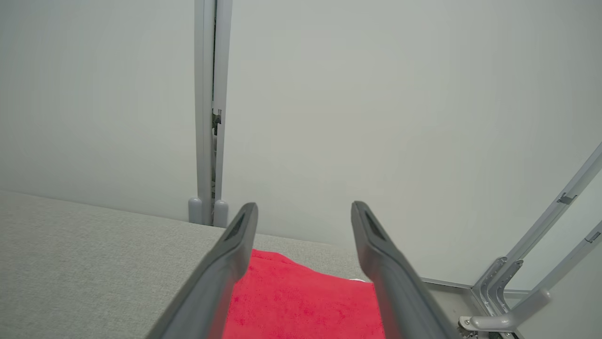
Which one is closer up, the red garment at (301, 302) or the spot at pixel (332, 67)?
red garment at (301, 302)
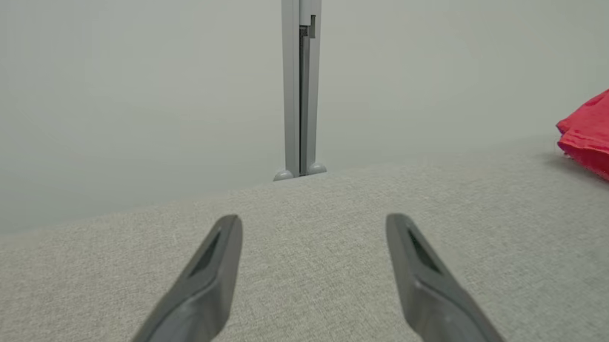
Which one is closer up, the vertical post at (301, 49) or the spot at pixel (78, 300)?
spot at pixel (78, 300)
